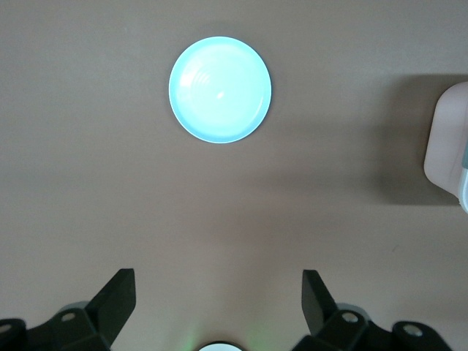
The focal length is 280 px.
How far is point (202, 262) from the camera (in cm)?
62.6
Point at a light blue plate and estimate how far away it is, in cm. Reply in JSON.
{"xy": [220, 83], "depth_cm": 51.8}
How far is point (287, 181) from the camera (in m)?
0.576
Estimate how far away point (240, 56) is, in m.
0.503
